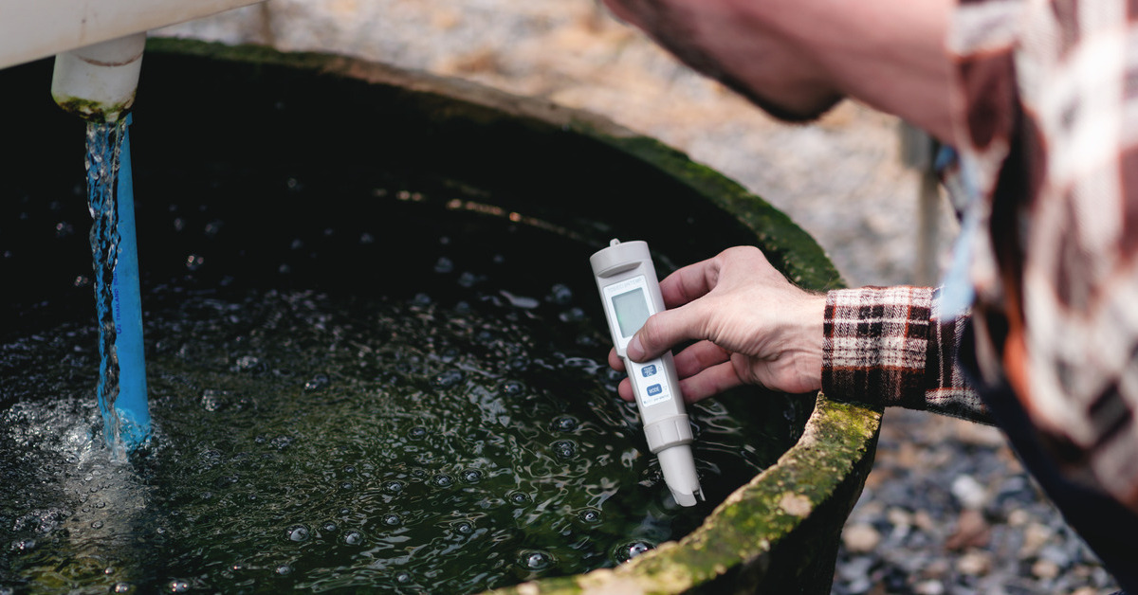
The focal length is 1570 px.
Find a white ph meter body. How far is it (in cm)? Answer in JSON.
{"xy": [654, 374], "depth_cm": 99.9}
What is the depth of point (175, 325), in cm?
117.6
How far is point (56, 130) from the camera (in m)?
1.30
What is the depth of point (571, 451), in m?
1.07
